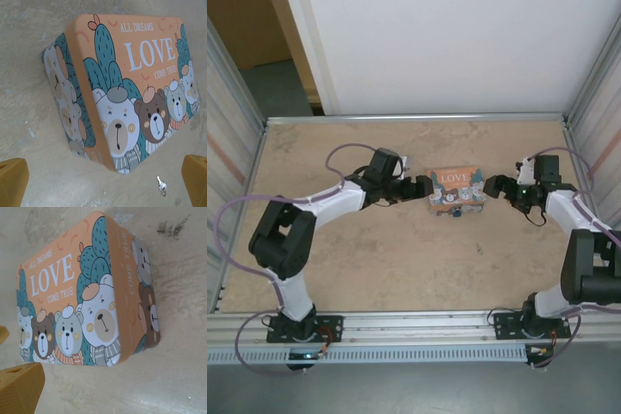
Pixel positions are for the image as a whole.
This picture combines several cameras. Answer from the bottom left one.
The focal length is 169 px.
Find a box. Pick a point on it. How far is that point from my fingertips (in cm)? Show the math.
Where the fingertips would meet: at (130, 374), depth ≈ 9.4 cm
Box: at (76, 289), depth ≈ 15.1 cm
Ahead = object depth - fingertip depth = 15.1 - 9.4 = 5.7 cm
Right of the fingertips ≈ -4.8 cm
Down from the fingertips ≈ -5.4 cm
Total distance = √(ahead² + right² + down²) = √(5.7² + (-4.8)² + (-5.4)²) = 9.2 cm
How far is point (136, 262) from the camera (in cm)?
16.2
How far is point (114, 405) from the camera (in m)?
0.22
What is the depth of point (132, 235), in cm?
16.5
